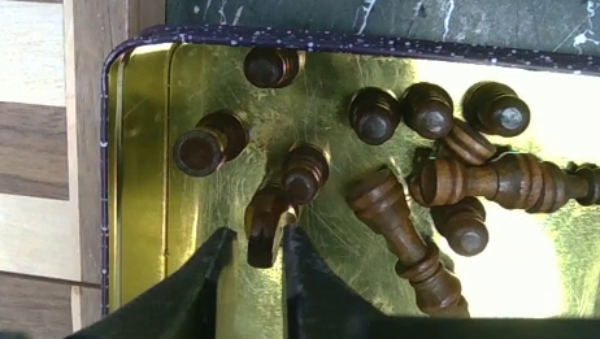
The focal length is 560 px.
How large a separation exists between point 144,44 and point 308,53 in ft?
0.189

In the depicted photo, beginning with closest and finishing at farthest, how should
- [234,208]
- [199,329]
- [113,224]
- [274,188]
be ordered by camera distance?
[199,329] → [113,224] → [274,188] → [234,208]

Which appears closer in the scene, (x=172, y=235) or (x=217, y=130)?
(x=217, y=130)

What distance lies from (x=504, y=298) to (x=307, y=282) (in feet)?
0.360

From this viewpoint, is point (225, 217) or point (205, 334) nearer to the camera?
point (205, 334)

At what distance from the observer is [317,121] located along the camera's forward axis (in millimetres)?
180

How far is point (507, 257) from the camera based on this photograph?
18.4 cm

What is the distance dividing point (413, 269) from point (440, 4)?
0.081 meters

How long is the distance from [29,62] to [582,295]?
188mm

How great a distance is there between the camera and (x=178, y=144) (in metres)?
0.154

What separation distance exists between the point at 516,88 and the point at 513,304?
2.82 inches

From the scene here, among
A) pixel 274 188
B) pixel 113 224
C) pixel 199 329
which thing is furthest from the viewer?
pixel 274 188

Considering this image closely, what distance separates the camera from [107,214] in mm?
143

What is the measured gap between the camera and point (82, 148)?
0.169 metres

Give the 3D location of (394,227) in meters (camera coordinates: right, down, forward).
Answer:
(0.028, 0.018, 0.170)

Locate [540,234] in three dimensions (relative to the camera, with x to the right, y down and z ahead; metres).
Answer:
(0.077, 0.021, 0.181)

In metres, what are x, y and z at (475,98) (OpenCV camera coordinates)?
(0.050, -0.020, 0.162)

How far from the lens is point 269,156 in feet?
0.604

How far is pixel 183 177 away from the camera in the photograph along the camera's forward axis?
0.613ft

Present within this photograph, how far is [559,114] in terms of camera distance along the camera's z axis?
0.171 m

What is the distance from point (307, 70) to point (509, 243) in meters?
0.085

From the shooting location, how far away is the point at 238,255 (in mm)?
191
